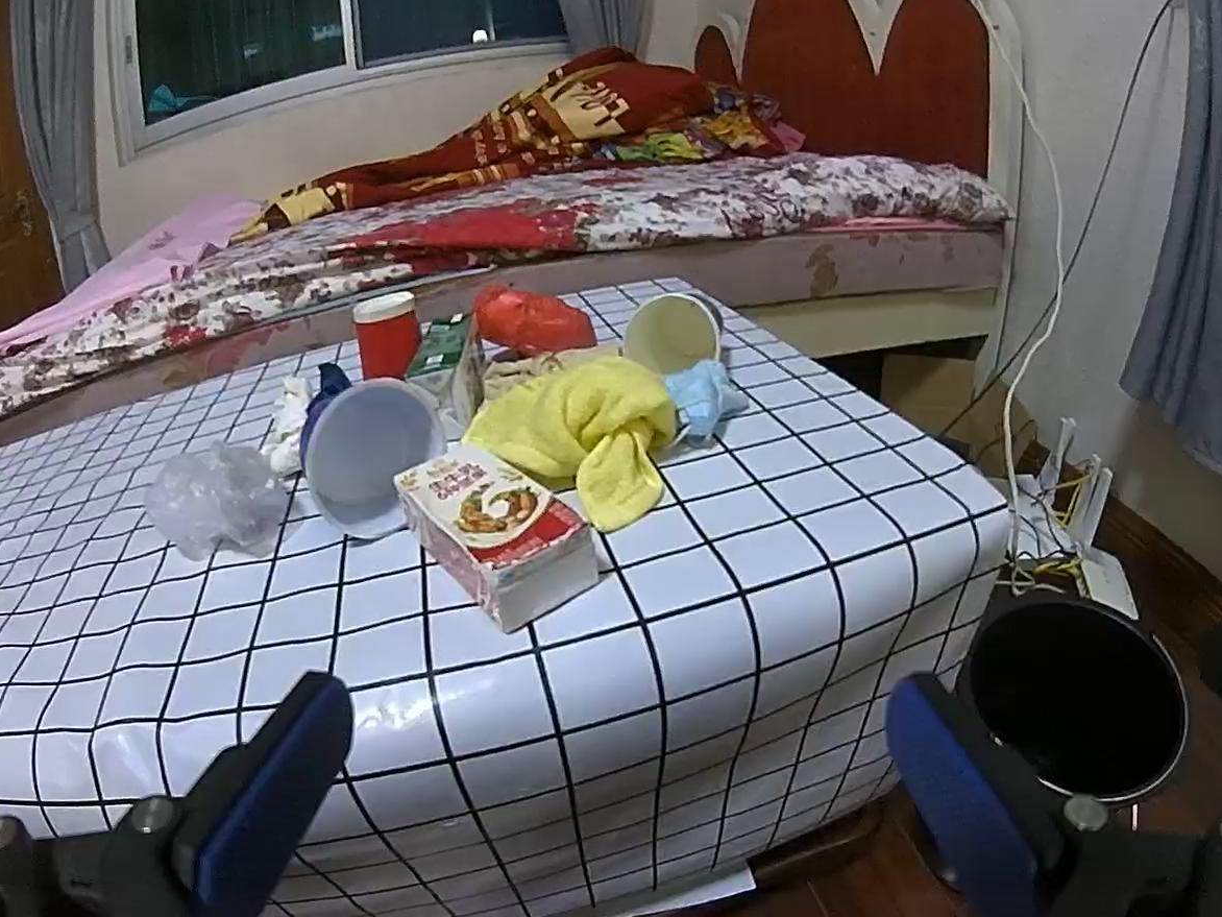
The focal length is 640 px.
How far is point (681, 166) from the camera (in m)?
1.335
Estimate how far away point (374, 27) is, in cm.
162.2
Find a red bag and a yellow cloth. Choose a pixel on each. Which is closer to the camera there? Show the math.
Red bag: at (524, 320), depth ≈ 49.6 cm
Yellow cloth: at (588, 425), depth ≈ 34.9 cm
Comparison: 34.9 < 49.6
Closer: yellow cloth
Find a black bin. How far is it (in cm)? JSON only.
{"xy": [1062, 678], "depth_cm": 52.0}
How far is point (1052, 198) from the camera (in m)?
0.843
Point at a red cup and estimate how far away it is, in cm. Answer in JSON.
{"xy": [385, 320], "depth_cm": 46.0}
